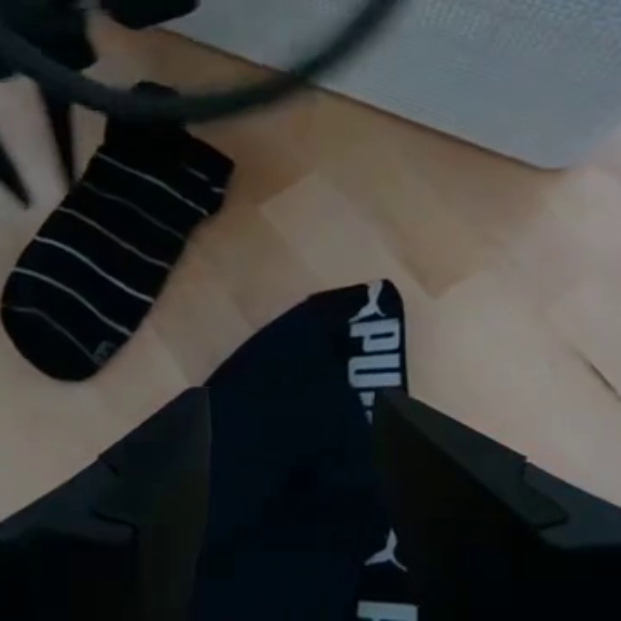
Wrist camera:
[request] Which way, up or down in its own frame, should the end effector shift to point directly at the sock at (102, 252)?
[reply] down
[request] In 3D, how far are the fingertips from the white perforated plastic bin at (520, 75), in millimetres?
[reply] 236
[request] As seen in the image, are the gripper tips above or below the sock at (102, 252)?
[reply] below
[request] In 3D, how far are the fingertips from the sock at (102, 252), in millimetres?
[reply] 219
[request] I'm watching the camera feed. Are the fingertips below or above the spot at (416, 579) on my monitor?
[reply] above
